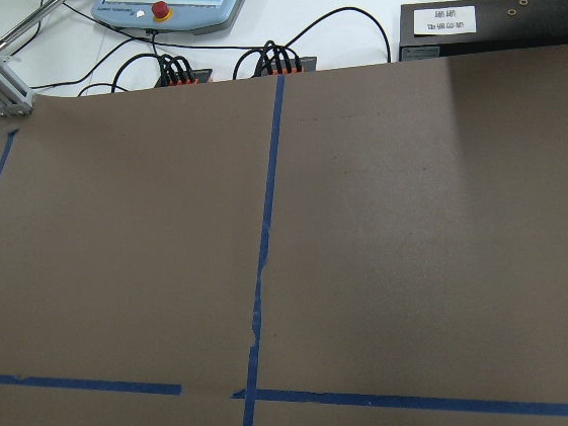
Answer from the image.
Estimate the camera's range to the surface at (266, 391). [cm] roughly 44.8 centimeters
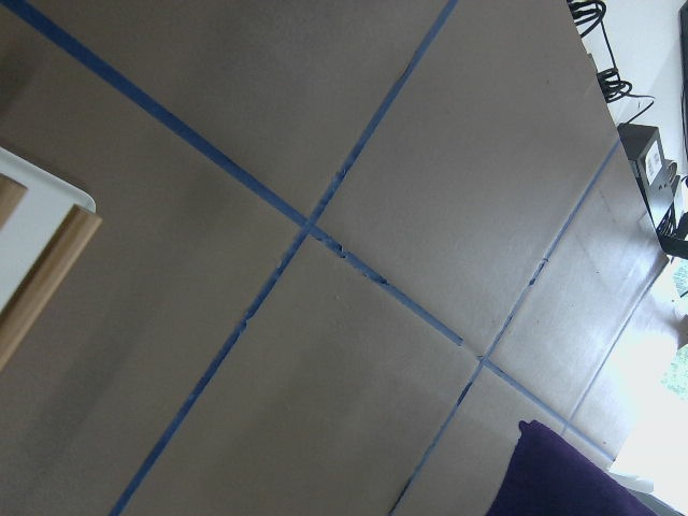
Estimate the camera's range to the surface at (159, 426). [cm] roughly 43.3 centimeters
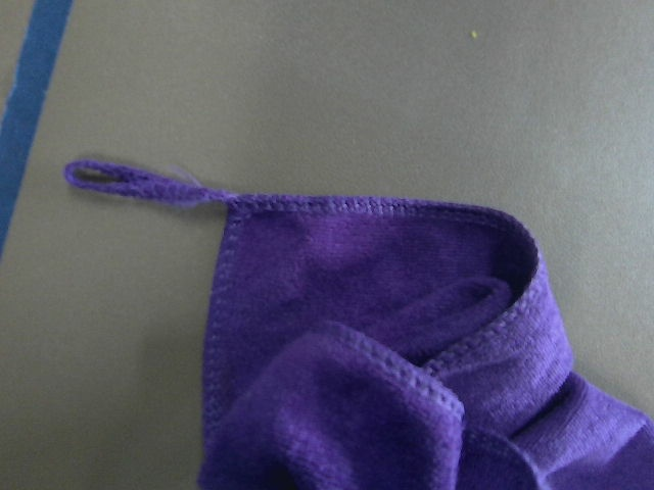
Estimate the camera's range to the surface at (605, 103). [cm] roughly 17.2 centimeters
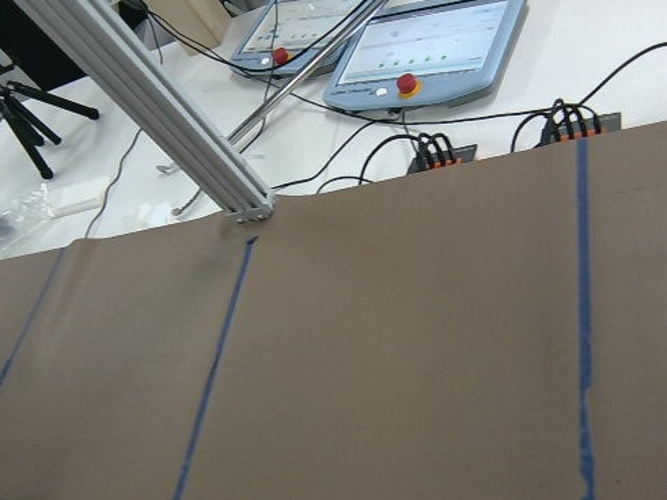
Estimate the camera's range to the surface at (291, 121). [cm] roughly 110.6 centimeters
